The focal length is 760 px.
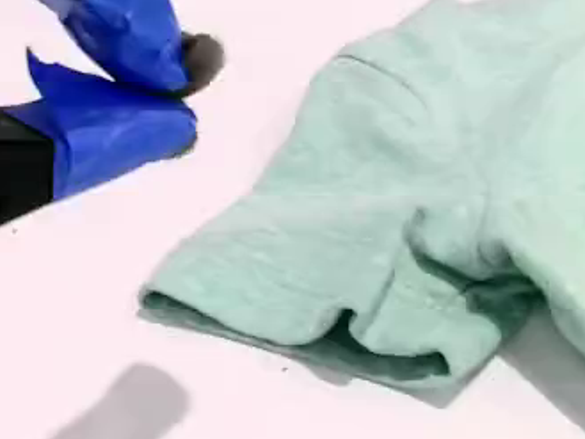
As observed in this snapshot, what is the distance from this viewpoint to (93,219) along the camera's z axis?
23.5 centimetres

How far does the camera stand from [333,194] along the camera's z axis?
0.208 metres

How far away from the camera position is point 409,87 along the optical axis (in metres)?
0.236

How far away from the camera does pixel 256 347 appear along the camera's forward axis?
0.183m

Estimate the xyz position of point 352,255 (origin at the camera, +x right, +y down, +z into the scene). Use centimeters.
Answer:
(1.4, 0.9, 18.8)

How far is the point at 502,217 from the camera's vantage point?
17.8cm

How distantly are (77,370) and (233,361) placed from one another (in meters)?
0.039

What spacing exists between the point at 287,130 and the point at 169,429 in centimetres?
11.8

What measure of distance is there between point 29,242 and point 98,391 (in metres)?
0.071

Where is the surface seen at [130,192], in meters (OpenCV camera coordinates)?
(-0.052, -0.009, 0.242)

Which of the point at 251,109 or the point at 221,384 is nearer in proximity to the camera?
the point at 221,384

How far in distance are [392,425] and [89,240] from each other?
0.361ft

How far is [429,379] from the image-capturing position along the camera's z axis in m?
0.165

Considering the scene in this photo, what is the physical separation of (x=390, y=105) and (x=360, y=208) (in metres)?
0.048

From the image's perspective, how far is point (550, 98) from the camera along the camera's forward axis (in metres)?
0.210

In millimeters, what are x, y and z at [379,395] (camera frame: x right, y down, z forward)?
(18, 39, 168)

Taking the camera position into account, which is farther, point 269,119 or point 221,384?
point 269,119

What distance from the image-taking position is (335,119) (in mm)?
231

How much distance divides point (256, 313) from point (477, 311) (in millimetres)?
50

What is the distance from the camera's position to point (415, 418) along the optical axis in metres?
0.162
